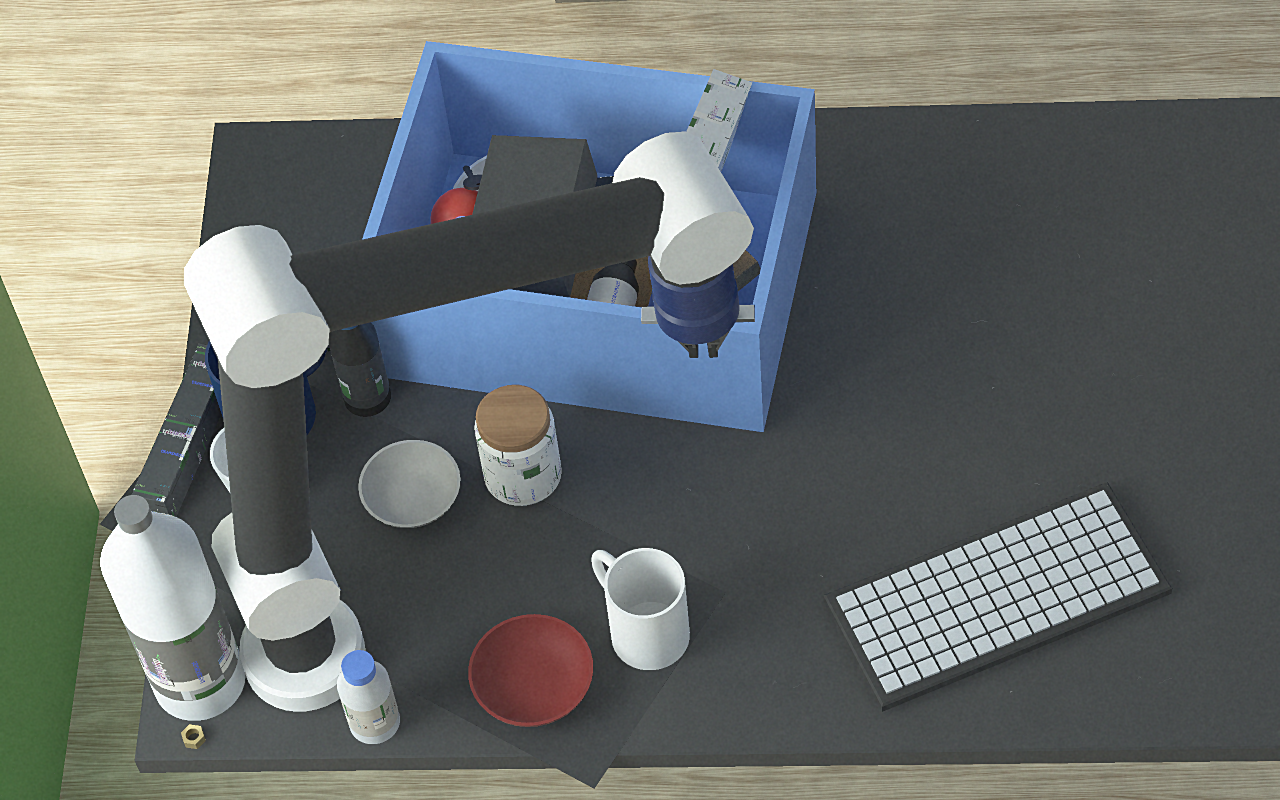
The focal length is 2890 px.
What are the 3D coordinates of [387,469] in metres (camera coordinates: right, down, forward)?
(-0.248, 0.068, 2.843)

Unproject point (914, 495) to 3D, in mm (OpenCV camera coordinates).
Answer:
(266, 93, 2804)

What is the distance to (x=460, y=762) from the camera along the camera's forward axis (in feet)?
8.826

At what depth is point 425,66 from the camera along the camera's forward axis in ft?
9.572

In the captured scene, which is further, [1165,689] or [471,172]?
[471,172]

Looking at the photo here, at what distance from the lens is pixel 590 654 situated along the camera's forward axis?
2.696 m

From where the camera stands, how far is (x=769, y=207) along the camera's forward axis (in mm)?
3002

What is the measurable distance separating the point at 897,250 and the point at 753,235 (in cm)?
14.9

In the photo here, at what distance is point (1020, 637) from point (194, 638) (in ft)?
2.497

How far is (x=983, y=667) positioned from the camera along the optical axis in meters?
2.688

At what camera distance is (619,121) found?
2960mm

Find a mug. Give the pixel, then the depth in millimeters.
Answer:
(645, 606), 2750 millimeters

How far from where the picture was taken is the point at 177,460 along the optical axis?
2.826 meters

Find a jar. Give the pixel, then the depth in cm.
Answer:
(517,445), 273.3 cm

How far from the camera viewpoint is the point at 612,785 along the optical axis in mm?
3562

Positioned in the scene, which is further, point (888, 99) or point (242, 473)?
point (888, 99)

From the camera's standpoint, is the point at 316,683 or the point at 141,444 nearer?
the point at 316,683

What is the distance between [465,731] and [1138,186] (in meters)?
0.911

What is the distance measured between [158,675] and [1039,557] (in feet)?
2.727
